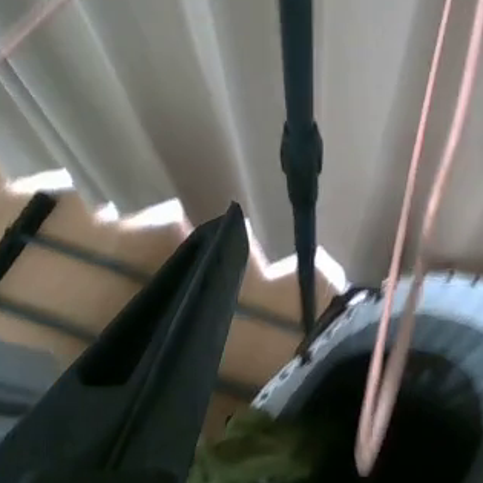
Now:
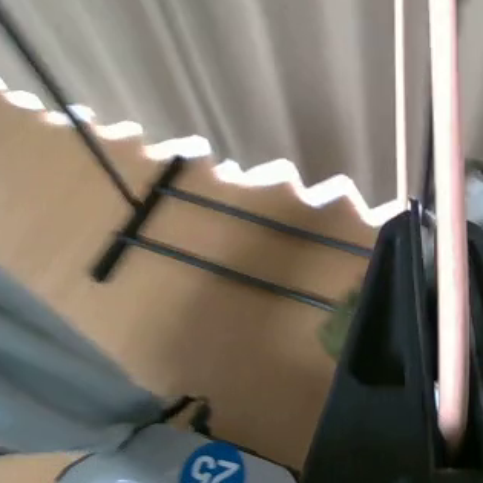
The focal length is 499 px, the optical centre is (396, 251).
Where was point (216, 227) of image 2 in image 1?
[93, 282]
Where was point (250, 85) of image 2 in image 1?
[123, 134]
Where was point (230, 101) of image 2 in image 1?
[102, 147]
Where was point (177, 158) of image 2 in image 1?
[46, 194]
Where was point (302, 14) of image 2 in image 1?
[173, 81]
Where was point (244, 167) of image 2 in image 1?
[127, 209]
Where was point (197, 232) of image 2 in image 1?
[69, 287]
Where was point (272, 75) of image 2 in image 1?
[148, 127]
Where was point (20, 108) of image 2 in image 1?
out of view
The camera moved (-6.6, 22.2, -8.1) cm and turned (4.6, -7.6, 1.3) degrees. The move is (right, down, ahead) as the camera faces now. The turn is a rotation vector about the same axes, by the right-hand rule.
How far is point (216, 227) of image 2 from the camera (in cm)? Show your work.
Same point in image 1: (93, 282)
Lens distortion: small
Corrected for the turn = (93, 282) rotated by (-4.6, 7.6, -1.3) degrees = (176, 325)
Disparity in y = 325 - 227 = 98 px
Pixels from centre = 325 - 251 = 74 px
Depth = (focal length * move down - pixels from centre * move ahead) / disparity = (499 * 22.2 - 74 * (-8.1)) / 98 = (11077.8 - (-599.4)) / 98 = 11677.2 / 98 = 119.2 cm
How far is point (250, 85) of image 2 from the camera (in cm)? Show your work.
Same point in image 1: (123, 134)
Lens distortion: small
Corrected for the turn = (123, 134) rotated by (-4.6, 7.6, -1.3) degrees = (205, 186)
Disparity in y = 186 - 85 = 101 px
Pixels from centre = 186 - 251 = -65 px
Depth = (focal length * move down - pixels from centre * move ahead) / disparity = (499 * 22.2 - (-65) * (-8.1)) / 101 = (11077.8 - 526.5) / 101 = 10551.3 / 101 = 104.5 cm
